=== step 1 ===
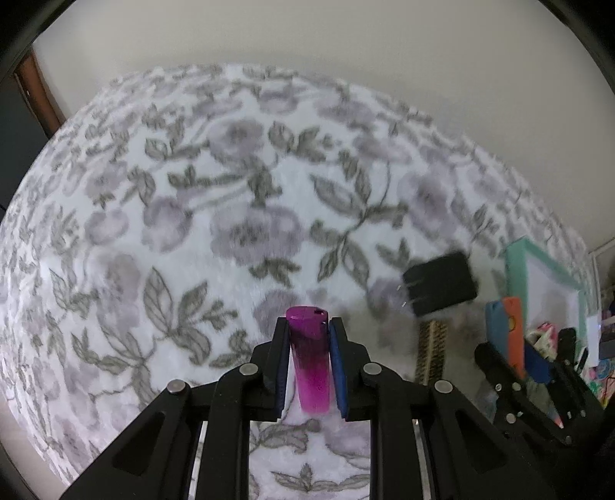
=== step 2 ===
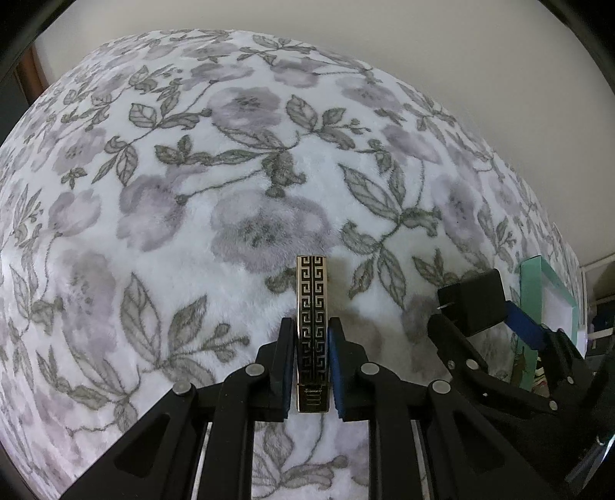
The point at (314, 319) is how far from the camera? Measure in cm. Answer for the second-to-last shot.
10.8 centimetres

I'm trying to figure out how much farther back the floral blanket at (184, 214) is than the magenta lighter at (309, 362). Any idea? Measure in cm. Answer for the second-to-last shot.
6.9 centimetres

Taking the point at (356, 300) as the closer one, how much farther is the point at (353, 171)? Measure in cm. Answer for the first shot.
4.0 centimetres

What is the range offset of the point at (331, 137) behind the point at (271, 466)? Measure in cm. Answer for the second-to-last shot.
10.3 centimetres

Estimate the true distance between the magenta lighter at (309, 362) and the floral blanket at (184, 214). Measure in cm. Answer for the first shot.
15.7 centimetres

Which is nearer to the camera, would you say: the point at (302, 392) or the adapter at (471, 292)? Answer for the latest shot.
The point at (302, 392)

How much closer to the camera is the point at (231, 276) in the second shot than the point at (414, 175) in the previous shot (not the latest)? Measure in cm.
9.2 centimetres

